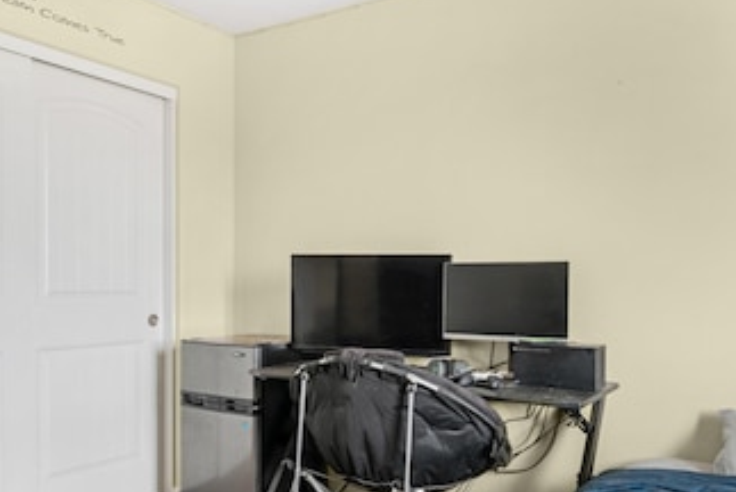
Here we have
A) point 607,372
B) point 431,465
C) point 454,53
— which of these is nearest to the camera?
point 431,465

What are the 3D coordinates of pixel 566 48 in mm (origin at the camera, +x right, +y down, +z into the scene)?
(892, -871, 2883)

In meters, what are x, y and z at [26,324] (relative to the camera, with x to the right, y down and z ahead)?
(-1.56, 0.37, 2.99)

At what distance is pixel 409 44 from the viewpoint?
10.9ft

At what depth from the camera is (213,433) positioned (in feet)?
10.4

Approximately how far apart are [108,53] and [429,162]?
171 centimetres

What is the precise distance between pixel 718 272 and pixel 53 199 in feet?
9.79

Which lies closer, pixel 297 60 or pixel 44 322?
pixel 44 322

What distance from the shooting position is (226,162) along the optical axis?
155 inches

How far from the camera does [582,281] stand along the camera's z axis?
2770mm

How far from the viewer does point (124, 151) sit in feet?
11.4

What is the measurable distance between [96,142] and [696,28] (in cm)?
282

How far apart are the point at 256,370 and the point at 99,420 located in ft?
3.14

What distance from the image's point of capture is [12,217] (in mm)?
2961

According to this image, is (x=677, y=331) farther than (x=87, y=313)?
No

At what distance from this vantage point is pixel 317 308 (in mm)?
3152

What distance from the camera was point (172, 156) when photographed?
3.66m

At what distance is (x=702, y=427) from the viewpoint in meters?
2.46

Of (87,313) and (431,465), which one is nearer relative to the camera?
(431,465)

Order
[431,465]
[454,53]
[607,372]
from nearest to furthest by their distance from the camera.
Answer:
[431,465] < [607,372] < [454,53]

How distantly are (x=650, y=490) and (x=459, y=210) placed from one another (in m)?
1.62

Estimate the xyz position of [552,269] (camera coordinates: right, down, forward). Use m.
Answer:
(0.79, 0.11, 2.67)

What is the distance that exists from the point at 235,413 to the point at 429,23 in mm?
2151
